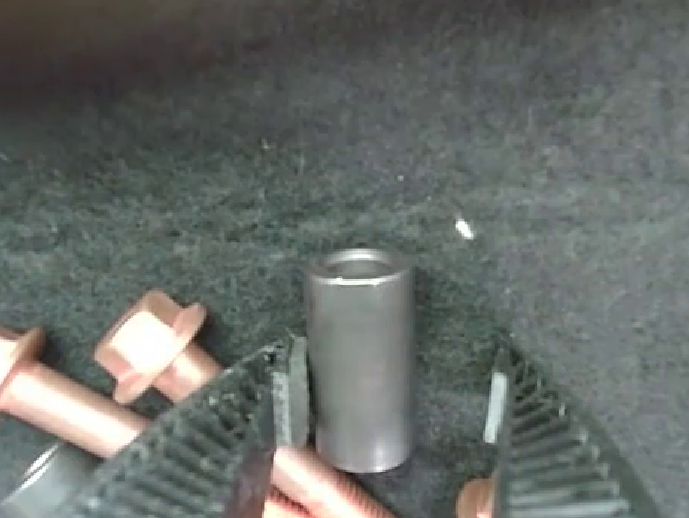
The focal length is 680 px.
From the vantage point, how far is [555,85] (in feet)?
0.333

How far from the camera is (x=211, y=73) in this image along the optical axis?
0.347ft

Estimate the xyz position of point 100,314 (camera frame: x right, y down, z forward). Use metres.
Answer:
(-0.044, 0.010, 0.120)

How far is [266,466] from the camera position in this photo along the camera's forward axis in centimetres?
10.9

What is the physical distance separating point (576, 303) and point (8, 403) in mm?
96

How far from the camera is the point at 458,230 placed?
11.1cm

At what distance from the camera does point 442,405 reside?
4.94 inches

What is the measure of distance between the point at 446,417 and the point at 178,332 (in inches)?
2.04

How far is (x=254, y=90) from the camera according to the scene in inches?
4.17

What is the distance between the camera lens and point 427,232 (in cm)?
11.2

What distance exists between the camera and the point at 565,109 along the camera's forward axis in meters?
0.103

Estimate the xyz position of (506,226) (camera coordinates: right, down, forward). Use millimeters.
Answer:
(26, -5, 110)

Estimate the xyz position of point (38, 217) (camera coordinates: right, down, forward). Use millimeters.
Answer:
(-53, -7, 117)

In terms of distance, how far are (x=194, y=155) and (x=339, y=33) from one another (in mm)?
31

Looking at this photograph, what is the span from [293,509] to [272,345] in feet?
0.104

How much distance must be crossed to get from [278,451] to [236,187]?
4.7 centimetres

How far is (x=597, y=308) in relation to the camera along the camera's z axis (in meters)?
0.115

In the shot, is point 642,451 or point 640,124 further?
point 642,451

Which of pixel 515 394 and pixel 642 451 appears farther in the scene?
pixel 642 451
